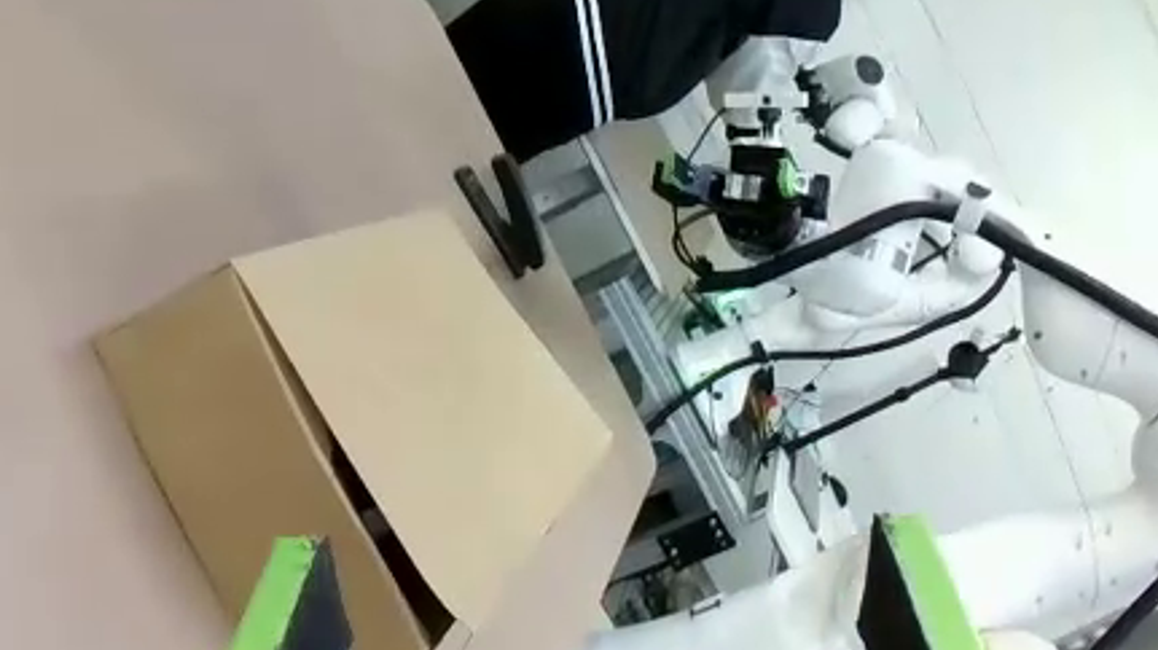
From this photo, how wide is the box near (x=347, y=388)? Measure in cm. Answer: about 18.7 centimetres
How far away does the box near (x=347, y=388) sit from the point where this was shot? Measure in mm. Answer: about 409 millimetres
